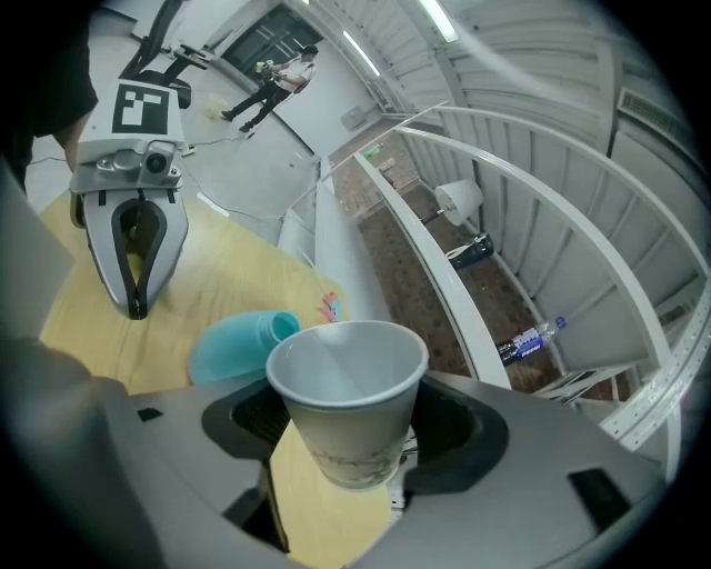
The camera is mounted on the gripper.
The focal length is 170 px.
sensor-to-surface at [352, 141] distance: 3.990 m.
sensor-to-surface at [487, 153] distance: 0.439 m.
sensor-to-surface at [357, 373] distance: 0.107 m.
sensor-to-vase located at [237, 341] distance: 0.096 m.
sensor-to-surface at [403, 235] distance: 1.389 m.
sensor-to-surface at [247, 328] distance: 0.100 m.
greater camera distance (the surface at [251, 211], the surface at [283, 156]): The surface at [283, 156].
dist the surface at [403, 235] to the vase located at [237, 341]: 1.479 m.
